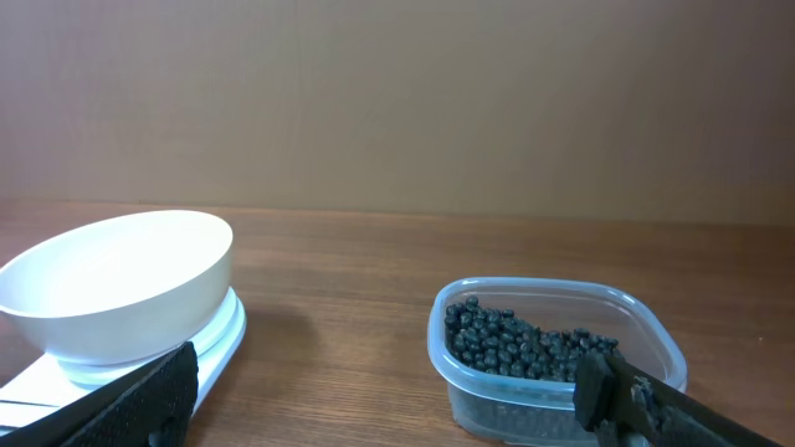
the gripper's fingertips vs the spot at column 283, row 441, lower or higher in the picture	higher
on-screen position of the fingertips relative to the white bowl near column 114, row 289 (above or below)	below
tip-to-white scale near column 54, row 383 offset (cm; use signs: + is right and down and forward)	(-26, +17, +15)
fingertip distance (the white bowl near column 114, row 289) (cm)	38
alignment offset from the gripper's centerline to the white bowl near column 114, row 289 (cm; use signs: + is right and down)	(-26, +14)
